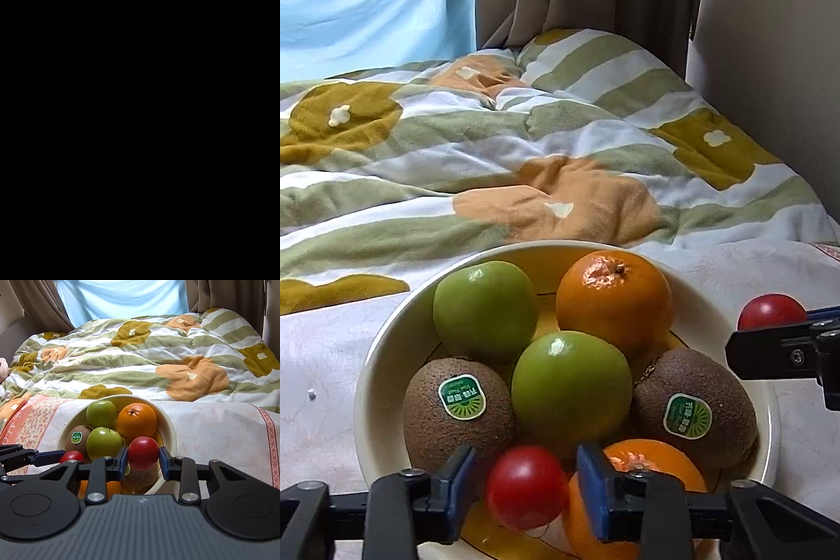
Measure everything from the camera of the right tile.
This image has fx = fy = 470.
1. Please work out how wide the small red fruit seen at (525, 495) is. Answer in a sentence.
The width of the small red fruit seen at (525, 495) is 0.028 m.
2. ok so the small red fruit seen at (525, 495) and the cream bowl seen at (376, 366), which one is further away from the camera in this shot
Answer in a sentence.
In terms of distance to the camera, between the small red fruit seen at (525, 495) and the cream bowl seen at (376, 366) the larger belongs to the cream bowl.
